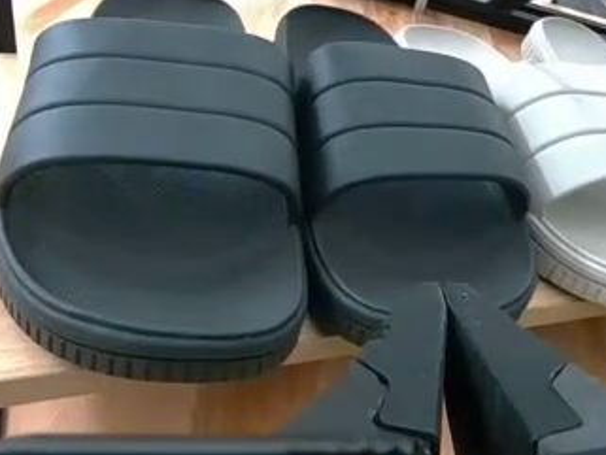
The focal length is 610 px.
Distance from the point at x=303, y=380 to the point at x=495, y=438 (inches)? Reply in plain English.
That's roughly 7.4 inches.

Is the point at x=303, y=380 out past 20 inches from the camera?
No

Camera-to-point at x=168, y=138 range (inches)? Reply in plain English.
About 7.6 inches.

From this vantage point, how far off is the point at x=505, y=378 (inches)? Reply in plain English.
About 2.7 inches.

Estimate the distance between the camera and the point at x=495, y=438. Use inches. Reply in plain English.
Looks like 2.8 inches.

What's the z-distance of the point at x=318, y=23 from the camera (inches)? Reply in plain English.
13.1 inches, roughly.

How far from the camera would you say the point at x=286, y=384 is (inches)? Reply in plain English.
Close to 9.9 inches.

